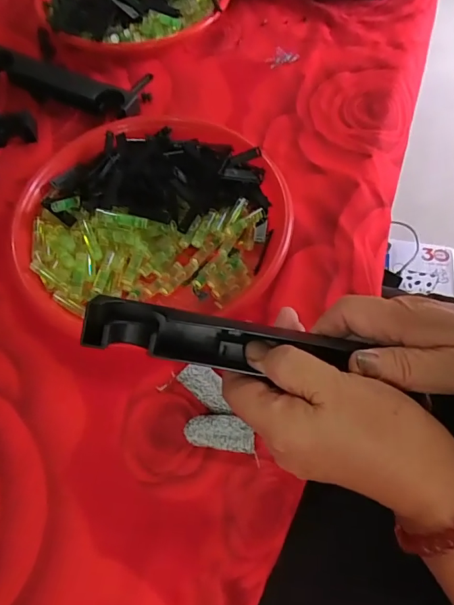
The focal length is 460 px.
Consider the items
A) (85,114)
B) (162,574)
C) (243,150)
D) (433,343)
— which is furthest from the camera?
(85,114)

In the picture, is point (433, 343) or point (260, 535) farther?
point (260, 535)

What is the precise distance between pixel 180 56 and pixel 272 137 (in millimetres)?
167

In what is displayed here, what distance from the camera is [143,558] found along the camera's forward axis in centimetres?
32.7

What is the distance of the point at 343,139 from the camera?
49.1 centimetres

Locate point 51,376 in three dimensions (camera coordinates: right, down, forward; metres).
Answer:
(-0.145, 0.061, 0.383)

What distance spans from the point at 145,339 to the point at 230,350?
0.050m

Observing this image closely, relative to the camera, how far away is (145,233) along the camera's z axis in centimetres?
41.8

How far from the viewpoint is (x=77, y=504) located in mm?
340

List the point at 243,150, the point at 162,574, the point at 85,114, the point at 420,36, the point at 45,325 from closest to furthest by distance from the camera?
1. the point at 162,574
2. the point at 45,325
3. the point at 243,150
4. the point at 85,114
5. the point at 420,36

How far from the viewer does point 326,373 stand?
23.9 cm

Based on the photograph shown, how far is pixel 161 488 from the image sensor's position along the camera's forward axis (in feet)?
1.121

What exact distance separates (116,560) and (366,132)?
1.524 feet

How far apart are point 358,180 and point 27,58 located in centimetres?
39.6

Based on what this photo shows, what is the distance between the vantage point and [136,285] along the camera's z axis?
409 millimetres

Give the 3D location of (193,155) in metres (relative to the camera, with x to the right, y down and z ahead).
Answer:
(-0.033, -0.145, 0.441)

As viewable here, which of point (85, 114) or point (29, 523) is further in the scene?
point (85, 114)

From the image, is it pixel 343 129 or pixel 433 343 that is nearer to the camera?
pixel 433 343

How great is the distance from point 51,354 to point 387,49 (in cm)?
53.6

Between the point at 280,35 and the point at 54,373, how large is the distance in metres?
0.490

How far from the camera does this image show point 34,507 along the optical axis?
34.0 cm

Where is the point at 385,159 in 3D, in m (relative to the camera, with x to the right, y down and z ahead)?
(0.176, -0.159, 0.494)

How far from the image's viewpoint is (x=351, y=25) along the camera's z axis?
1.894ft
